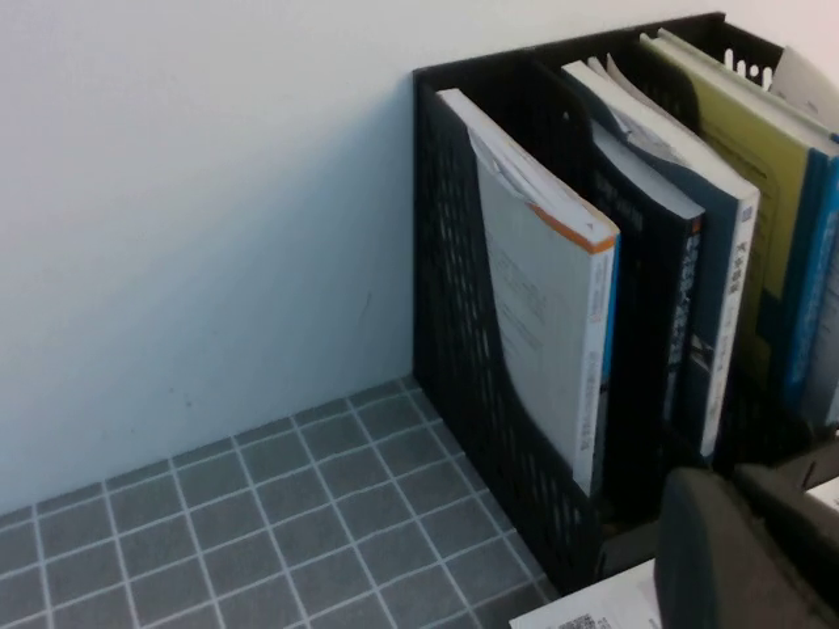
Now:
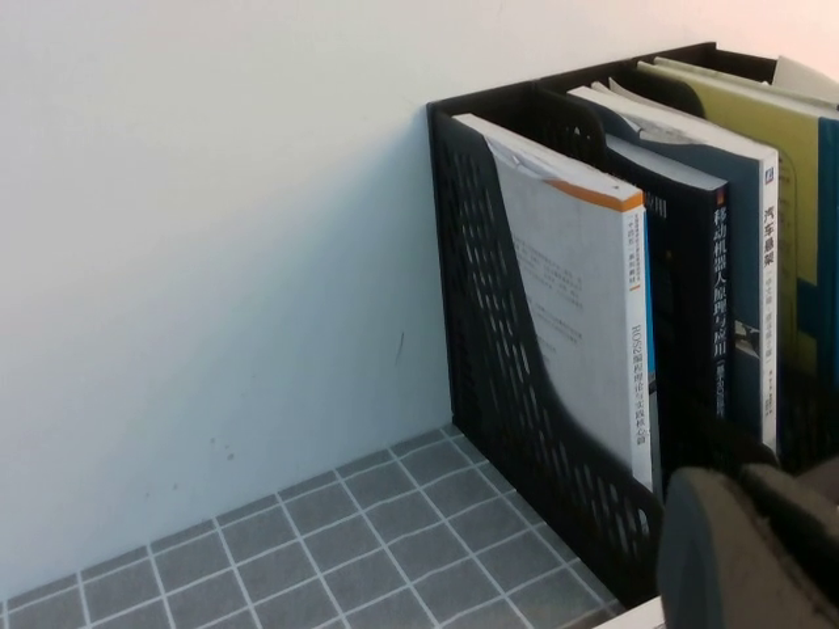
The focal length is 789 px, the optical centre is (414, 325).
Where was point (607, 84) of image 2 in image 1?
[604, 63]
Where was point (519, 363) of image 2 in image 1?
[480, 346]
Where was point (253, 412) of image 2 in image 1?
[213, 362]
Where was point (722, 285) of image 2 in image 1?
[686, 303]
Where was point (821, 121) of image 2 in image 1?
[811, 152]
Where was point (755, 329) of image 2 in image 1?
[711, 347]
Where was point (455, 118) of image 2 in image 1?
[440, 95]
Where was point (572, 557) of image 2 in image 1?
[509, 527]
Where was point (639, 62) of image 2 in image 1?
[641, 34]
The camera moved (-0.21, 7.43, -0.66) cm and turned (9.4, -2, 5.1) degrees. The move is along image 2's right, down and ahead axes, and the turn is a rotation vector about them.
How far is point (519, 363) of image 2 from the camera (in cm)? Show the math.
Same point in image 1: (480, 346)
Lens distortion: small
Corrected for the turn = (480, 346) rotated by (-9.4, 2, -5.1) degrees = (517, 470)
Parallax in y = 470 - 363 = 107 px
Pixels from centre = 470 - 325 = 145 px
Depth = (focal length * move down - pixels from centre * move ahead) / parallax = (789 * 7.43 - 145 * (-0.66)) / 107 = (5862.27 - (-95.7)) / 107 = 5957.97 / 107 = 55.7 cm
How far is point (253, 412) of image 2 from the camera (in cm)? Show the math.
Same point in image 1: (213, 362)
Lens distortion: small
Corrected for the turn = (213, 362) rotated by (-9.4, 2, -5.1) degrees = (248, 510)
Parallax in y = 510 - 412 = 98 px
Pixels from centre = 510 - 325 = 185 px
Depth = (focal length * move down - pixels from centre * move ahead) / parallax = (789 * 7.43 - 185 * (-0.66)) / 98 = (5862.27 - (-122.1)) / 98 = 5984.37 / 98 = 61.1 cm
